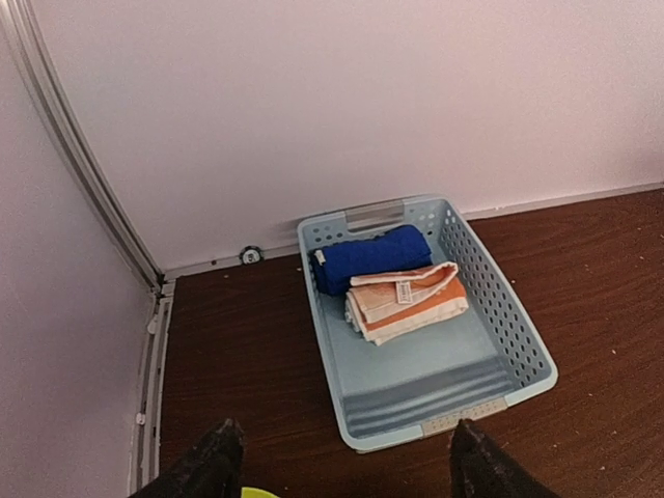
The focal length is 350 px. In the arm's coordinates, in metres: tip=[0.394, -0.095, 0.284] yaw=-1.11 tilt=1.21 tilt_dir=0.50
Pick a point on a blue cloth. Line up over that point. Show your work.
Blue cloth: pixel (369, 257)
Where the gripper would land: below the image
Offset right in the image ≈ 0.014 m
Offset up in the image ≈ 0.278 m
Image right, in the arm's axes = (cos(yaw), sin(yaw)) = (cos(-1.11), sin(-1.11)) = (0.445, -0.896)
Image up, in the arm's axes = (-sin(yaw), cos(yaw)) = (0.896, 0.445)
Move = offset right · image right + offset up · image up = 0.014 · (0.445, -0.896) + 0.278 · (0.896, 0.445) = (0.255, 0.111) m
New position = tip + move = (0.394, -0.095) + (0.255, 0.111) = (0.649, 0.016) m
Length of the move = √(0.255² + 0.111²) = 0.278 m
Lined up already (within 0.02 m)? 0.278 ≥ 0.02, so no
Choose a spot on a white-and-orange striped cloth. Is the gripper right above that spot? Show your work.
White-and-orange striped cloth: pixel (407, 303)
Where the gripper would land: below the image
Offset right in the image ≈ 0.052 m
Offset up in the image ≈ 0.205 m
Image right, in the arm's axes = (cos(yaw), sin(yaw)) = (cos(-1.11), sin(-1.11)) = (0.445, -0.896)
Image up, in the arm's axes = (-sin(yaw), cos(yaw)) = (0.896, 0.445)
Move = offset right · image right + offset up · image up = 0.052 · (0.445, -0.896) + 0.205 · (0.896, 0.445) = (0.207, 0.045) m
New position = tip + move = (0.394, -0.095) + (0.207, 0.045) = (0.601, -0.050) m
Length of the move = √(0.207² + 0.045²) = 0.212 m
Lined up (within 0.02 m)? 0.212 ≥ 0.02, so no
